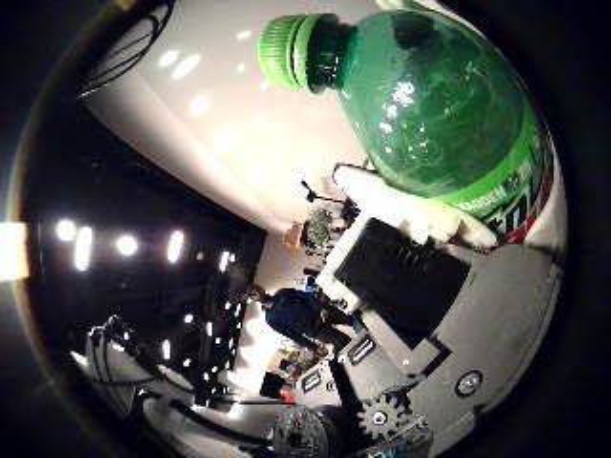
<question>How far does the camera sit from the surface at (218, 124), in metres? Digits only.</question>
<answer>0.79</answer>
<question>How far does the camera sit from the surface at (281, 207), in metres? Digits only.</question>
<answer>2.21</answer>
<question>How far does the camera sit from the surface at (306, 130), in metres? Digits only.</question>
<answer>0.71</answer>
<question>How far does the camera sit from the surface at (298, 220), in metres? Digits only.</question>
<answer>2.75</answer>
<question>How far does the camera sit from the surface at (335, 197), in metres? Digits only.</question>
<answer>1.39</answer>
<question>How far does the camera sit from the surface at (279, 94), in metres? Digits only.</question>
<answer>0.52</answer>
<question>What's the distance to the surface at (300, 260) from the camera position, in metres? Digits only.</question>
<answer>6.26</answer>
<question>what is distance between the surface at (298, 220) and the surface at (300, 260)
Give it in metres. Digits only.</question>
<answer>3.87</answer>
